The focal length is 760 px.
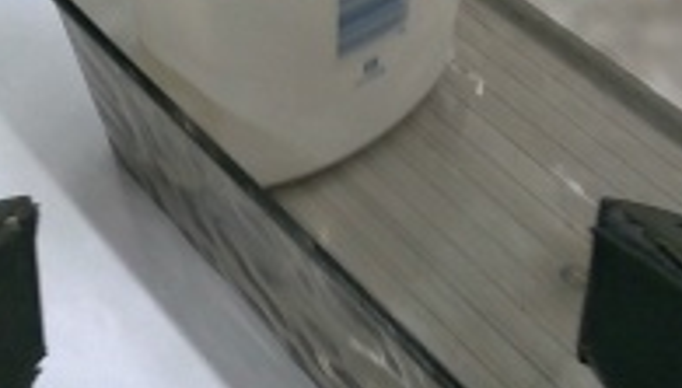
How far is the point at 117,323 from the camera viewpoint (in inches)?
8.28

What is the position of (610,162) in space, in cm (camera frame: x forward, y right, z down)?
(24.6, 8.2, -1.0)

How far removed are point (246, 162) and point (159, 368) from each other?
62mm

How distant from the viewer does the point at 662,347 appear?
3.42 inches

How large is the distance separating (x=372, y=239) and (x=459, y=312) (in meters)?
0.033

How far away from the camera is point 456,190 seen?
9.38 inches

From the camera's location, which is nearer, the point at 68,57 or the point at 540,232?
the point at 540,232

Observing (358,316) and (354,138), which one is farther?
(354,138)

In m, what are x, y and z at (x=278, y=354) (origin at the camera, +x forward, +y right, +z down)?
(0.209, -0.018, 0.044)

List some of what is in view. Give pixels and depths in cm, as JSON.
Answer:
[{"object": "tray floor", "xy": [484, 235], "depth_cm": 23.0}]

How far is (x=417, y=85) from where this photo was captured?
0.232 meters

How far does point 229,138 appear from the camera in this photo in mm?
206

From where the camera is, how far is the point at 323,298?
0.150 metres

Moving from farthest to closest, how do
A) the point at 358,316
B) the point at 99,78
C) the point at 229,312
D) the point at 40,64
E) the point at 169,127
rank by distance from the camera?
the point at 40,64
the point at 229,312
the point at 99,78
the point at 169,127
the point at 358,316

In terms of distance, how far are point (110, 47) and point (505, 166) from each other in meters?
0.131

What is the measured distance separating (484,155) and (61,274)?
0.443 feet

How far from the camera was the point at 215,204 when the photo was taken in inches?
6.76

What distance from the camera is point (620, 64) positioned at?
26.7cm
